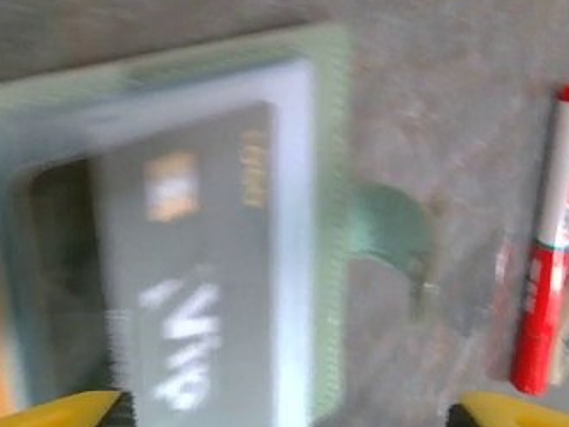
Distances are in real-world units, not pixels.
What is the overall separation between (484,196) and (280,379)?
0.394ft

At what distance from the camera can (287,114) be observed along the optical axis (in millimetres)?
134

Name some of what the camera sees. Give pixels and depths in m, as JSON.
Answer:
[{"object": "red marker", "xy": [551, 240], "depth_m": 0.289}, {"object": "black card", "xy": [191, 258], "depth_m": 0.125}]

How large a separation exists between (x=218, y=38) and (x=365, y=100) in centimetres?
5.5

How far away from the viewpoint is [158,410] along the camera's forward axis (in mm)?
130

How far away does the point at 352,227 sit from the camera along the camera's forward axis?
18.3 cm

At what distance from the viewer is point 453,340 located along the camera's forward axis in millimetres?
258

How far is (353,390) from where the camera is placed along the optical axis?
0.687 ft

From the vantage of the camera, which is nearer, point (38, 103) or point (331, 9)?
point (38, 103)

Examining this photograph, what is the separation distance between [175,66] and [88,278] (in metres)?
0.041

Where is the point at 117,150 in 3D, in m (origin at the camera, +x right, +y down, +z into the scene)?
(-0.026, -0.010, 0.104)

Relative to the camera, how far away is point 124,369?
120 mm

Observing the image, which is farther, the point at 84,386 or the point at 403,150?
the point at 403,150

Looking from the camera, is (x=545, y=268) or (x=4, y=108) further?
(x=545, y=268)

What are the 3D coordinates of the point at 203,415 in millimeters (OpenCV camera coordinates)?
(-17, 42, 141)

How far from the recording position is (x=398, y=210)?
191 millimetres

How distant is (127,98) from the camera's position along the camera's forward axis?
0.109 metres

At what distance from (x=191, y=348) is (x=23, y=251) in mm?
45
